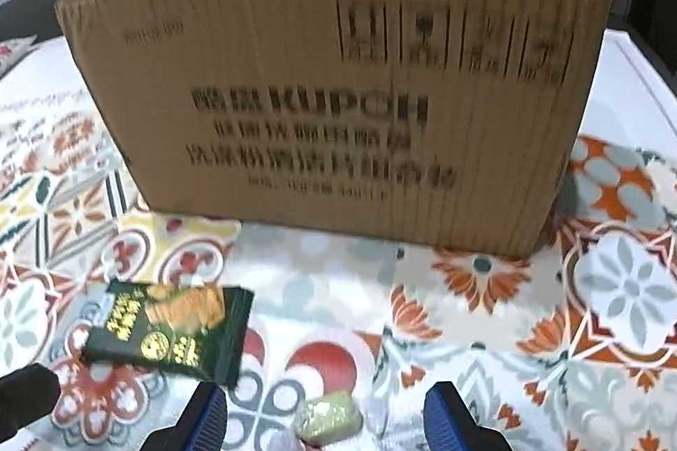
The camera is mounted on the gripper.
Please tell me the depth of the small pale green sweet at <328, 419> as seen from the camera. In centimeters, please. approximately 16.8 cm
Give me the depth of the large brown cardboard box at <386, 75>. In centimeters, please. approximately 14.5 cm
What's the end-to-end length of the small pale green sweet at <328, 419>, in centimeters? approximately 2.8 cm
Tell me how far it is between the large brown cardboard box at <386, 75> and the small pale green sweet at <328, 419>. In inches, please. approximately 5.3 in
